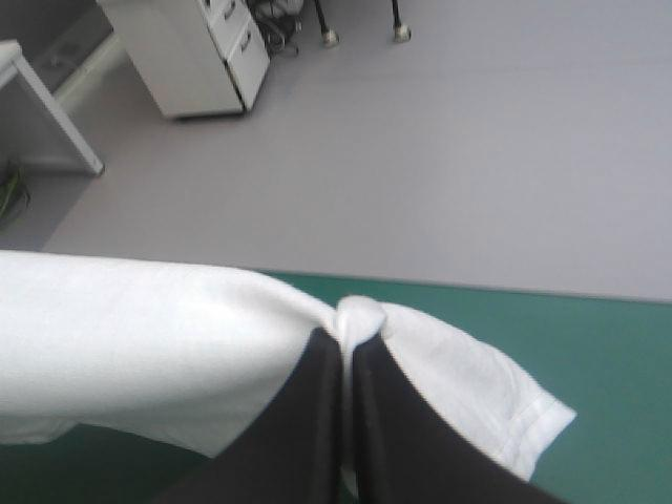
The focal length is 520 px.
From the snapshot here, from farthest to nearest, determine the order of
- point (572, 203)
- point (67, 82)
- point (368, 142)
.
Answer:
1. point (67, 82)
2. point (368, 142)
3. point (572, 203)

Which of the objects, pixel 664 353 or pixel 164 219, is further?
pixel 164 219

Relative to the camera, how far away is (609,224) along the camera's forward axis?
4.913 ft

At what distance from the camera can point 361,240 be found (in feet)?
5.42

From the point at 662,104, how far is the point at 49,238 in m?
2.28

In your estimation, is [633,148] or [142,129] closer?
[633,148]

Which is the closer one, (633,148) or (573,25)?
(633,148)

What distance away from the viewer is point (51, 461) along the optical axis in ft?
1.61

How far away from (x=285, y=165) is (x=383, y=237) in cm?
58.6

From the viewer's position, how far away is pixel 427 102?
2128mm

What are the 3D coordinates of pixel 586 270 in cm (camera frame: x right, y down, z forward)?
(67.6, 11.5, 140.6)

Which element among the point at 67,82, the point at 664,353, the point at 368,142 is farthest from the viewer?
the point at 67,82

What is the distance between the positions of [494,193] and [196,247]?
3.318 ft

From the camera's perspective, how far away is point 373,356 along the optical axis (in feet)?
0.33

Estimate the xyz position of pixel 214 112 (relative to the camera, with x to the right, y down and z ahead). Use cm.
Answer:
(-54.6, -52.1, 235.8)

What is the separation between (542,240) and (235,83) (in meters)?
1.42

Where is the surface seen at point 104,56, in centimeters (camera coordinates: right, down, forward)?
(-134.7, -100.2, 305.7)

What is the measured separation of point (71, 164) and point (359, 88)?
1295mm

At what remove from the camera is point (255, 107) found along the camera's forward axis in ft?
7.77

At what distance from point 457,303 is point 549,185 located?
50.78 inches

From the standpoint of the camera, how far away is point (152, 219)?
76.76 inches

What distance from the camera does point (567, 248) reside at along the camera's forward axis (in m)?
1.47

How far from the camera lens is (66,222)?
2.05 metres
